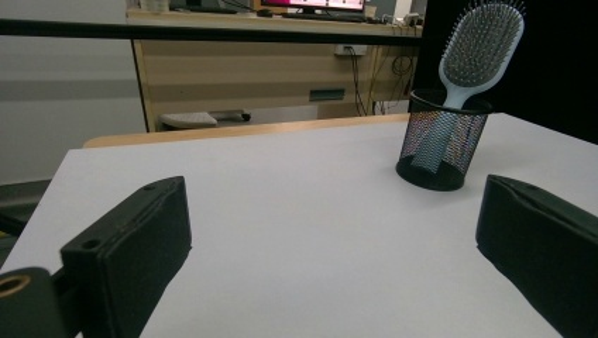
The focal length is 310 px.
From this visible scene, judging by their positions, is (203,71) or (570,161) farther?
(203,71)

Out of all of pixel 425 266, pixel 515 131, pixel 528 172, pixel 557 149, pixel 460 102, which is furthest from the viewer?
pixel 515 131

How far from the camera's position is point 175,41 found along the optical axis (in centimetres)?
125.8

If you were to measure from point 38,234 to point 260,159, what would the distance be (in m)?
0.23

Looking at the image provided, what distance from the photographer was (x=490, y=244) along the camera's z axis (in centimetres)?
8.8

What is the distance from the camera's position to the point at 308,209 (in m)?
0.30

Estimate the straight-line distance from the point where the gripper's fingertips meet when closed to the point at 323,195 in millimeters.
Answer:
219

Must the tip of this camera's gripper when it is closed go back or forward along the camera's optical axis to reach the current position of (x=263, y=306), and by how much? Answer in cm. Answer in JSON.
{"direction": "forward", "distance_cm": 9.0}

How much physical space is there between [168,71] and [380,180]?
1.23 m

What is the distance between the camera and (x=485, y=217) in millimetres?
90

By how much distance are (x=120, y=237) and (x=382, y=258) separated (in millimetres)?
224

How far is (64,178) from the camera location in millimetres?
323

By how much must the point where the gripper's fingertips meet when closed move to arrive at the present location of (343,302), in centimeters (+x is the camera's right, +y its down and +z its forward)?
(2.1, 8.4, 9.7)

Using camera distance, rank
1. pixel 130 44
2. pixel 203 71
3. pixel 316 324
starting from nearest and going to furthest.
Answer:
pixel 316 324 < pixel 130 44 < pixel 203 71

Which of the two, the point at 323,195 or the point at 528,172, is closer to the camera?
the point at 323,195

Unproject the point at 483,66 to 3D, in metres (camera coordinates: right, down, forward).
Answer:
(0.211, -0.118, 0.350)

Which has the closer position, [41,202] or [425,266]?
[425,266]

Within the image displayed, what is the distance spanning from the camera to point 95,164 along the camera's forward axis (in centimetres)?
35.4

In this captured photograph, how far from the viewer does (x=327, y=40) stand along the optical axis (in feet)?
3.92

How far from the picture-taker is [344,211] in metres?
0.31

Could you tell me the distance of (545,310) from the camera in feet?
0.24

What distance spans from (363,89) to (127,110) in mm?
1181

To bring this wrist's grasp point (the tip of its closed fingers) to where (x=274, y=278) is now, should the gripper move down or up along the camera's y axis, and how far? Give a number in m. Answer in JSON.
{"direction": "down", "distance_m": 0.073}

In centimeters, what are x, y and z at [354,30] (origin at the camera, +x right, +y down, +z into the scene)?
(26.1, -66.1, 144.8)

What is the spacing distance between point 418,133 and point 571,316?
300 mm

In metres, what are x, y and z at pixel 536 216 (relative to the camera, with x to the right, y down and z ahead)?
(0.057, 0.011, 0.073)

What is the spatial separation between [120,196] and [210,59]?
118.6 cm
